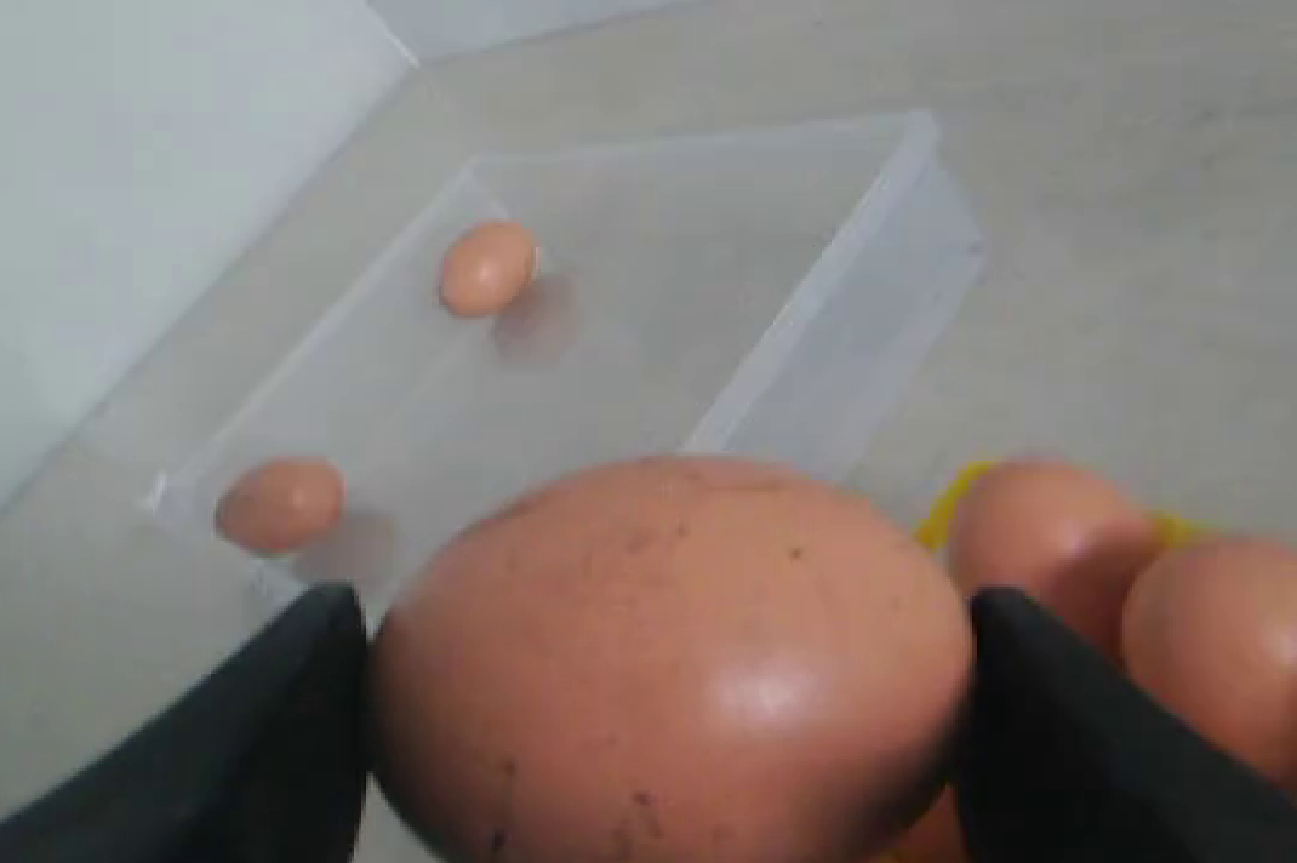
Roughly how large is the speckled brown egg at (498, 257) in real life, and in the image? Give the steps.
Physical size ≈ 5.8 cm
Edges: (448, 307), (527, 229)
Apparent size = √((527 - 448)² + (307 - 229)²) = 111 px
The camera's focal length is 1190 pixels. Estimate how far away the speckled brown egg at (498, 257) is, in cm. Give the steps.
Depth = focal length × physical size / apparent size = 1190 × 5.8 / 111 = 62.2 cm
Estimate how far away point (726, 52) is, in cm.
66.9
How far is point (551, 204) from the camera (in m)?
0.608
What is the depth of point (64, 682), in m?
0.622
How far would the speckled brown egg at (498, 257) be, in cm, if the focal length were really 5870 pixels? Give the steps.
Depth = focal length × physical size / apparent size = 5870 × 5.8 / 111 = 306.7 cm
